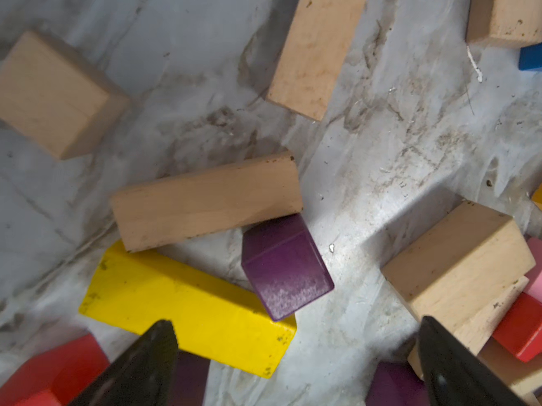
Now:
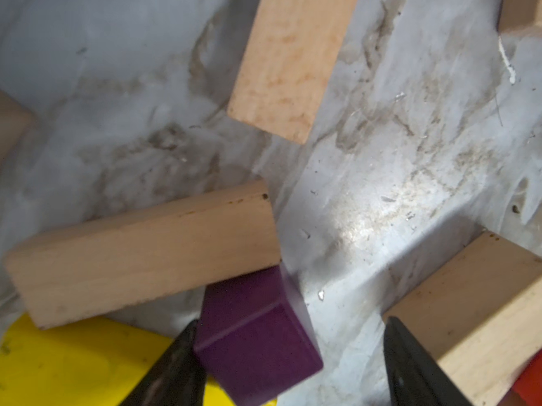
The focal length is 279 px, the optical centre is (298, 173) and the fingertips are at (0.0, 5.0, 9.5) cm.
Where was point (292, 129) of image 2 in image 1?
[312, 109]
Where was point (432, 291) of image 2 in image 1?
[421, 246]
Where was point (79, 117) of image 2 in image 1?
[161, 101]
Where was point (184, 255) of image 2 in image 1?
[232, 201]
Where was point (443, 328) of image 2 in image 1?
[427, 269]
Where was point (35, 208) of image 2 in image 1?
[124, 167]
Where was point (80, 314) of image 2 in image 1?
[157, 243]
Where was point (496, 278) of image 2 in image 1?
[469, 231]
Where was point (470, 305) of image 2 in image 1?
[449, 251]
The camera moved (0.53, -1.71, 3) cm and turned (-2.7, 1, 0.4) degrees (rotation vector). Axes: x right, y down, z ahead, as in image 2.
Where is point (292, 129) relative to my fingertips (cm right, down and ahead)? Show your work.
Match in image 1: (312, 109)
Lens distortion: small, but non-square pixels can throw off triangulation
Depth by eye: about 7.8 cm
Right of the camera = (x - centre x) * depth / focal length = (292 - 298) * 7.8 / 279 = -0.2 cm
Down from the camera = (y - centre y) * depth / focal length = (129 - 173) * 7.8 / 279 = -1.2 cm
Offset = (right, down, depth) - fingertips = (-0.2, -1.2, 7.8) - (0.0, 5.0, 9.5) = (-0.2, -6.2, -1.7) cm
If I closed now, would that point be between the fingertips? no
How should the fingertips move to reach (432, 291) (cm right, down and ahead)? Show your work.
Match in image 1: (421, 246)
Lens distortion: small
Without the rotation = (421, 246) rotated by (2.7, -1, -0.4) degrees = (414, 231)
Disparity in y = 231 - 291 = -60 px
Pixels from centre = 231 - 173 = 58 px
Depth = (focal length * move down - pixels from centre * move ahead) / disparity = (279 * (-1.71) - 58 * 3) / (-60) = (-477.09 - 174) / (-60) = -651.09 / (-60) = 10.9 cm
Right of the camera: about 5.2 cm
Down from the camera: about 4.3 cm
Offset = (right, down, depth) - fingertips = (5.2, 4.3, 10.9) - (0.0, 5.0, 9.5) = (5.2, -0.7, 1.4) cm
If I closed now, would that point be between the fingertips? no
